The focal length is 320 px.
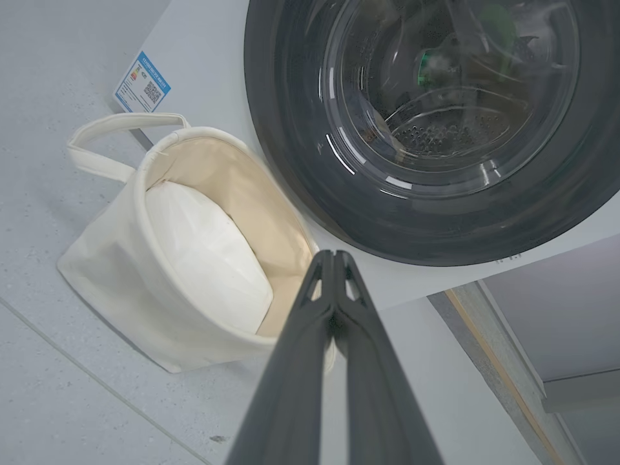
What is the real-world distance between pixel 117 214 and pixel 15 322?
20.4 centimetres

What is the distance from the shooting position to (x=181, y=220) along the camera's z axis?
501mm

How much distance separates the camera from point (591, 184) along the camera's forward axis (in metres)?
0.327

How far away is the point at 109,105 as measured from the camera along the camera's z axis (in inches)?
23.36

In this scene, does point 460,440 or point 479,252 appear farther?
point 460,440

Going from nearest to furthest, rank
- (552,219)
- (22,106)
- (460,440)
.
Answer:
(552,219)
(22,106)
(460,440)

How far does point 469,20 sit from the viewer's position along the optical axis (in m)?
0.337

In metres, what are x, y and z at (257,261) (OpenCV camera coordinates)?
(-0.089, 0.052, 0.570)

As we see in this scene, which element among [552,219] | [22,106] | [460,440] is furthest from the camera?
[460,440]

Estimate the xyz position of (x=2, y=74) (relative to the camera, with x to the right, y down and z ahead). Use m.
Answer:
(-0.463, -0.239, 0.495)

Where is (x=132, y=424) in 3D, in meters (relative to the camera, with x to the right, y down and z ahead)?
(-0.231, 0.252, 0.439)

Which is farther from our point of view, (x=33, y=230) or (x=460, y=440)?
(x=460, y=440)

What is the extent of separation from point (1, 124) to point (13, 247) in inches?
7.37

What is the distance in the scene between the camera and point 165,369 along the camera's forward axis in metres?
0.489

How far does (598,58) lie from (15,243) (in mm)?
710

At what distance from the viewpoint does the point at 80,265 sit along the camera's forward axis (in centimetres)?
40.3

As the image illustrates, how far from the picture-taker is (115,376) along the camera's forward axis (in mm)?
448

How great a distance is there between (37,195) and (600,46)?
70.8 centimetres

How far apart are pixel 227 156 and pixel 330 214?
18.2 cm

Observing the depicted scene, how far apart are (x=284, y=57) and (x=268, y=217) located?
247 mm

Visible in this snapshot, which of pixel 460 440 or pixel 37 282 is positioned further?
pixel 460 440

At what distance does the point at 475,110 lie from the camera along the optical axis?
38.1 centimetres

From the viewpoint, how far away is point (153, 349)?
0.445 metres
